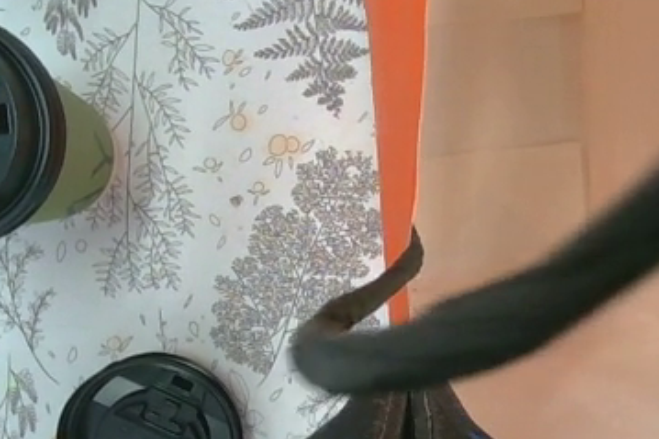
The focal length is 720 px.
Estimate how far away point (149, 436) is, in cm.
37.6
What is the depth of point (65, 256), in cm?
38.5
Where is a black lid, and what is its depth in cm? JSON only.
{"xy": [151, 423], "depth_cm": 37.5}
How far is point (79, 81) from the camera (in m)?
0.38
